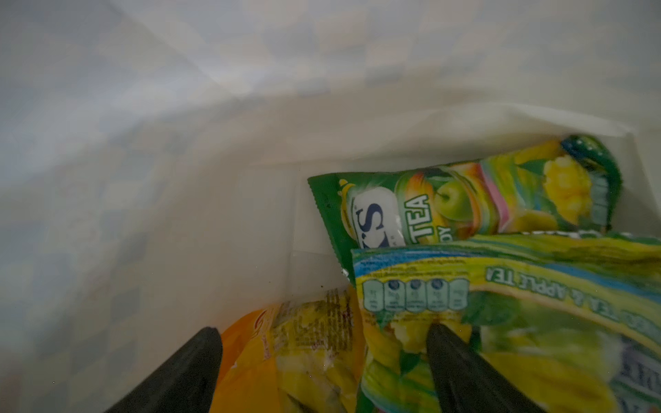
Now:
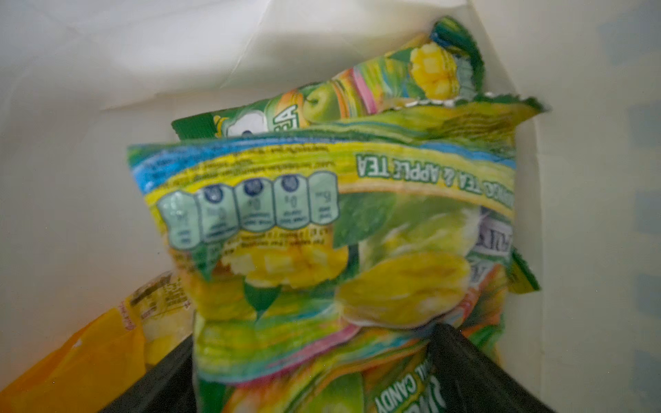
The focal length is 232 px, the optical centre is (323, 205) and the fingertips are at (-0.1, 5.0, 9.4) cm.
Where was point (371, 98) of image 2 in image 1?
[504, 206]
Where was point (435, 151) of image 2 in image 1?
[562, 273]
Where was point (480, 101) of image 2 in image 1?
[616, 238]
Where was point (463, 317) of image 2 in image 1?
out of view
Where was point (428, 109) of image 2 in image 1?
[553, 237]
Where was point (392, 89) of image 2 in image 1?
[525, 200]
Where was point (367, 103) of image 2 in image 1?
[500, 209]
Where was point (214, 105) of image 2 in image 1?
[339, 168]
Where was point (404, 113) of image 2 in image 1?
[531, 238]
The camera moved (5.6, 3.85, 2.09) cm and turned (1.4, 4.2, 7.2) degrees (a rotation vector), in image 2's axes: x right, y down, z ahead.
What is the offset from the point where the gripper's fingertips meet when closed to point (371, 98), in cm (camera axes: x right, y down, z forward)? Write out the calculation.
In image 1: (504, 206)
Lens distortion: small
With the camera's turn undone = (504, 206) rotated by (-1.4, -4.2, -7.2) degrees = (477, 191)
Parallax in x = 477 − 371 = 106 px
Pixels from centre = 477 − 323 = 154 px
Depth = (focal length × move right − pixels from centre × move ahead) / parallax = (232 × 5.6 − 154 × 2.09) / 106 = (1299.2 − 321.86) / 106 = 977.34 / 106 = 9.2 cm
Right of the camera ≈ 1.9 cm
Down from the camera ≈ -4.0 cm
Offset = (right, down, depth) − fingertips = (1.9, -4.0, 9.2) − (-0.1, 5.0, 9.4) = (2.0, -9.0, -0.2) cm
Between the fingers? no
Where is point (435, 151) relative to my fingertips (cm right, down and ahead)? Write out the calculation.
In image 1: (562, 273)
Lens distortion: small, but non-square pixels can throw off triangulation
Depth by eye ≈ 7.8 cm
Right of the camera = (x − centre x) × depth / focal length = (435 − 323) × 7.8 / 232 = 3.8 cm
Down from the camera = (y − centre y) × depth / focal length = (151 − 205) × 7.8 / 232 = -1.8 cm
Offset = (right, down, depth) − fingertips = (3.8, -1.8, 7.8) − (-0.1, 5.0, 9.4) = (3.9, -6.8, -1.6) cm
Between the fingers? no
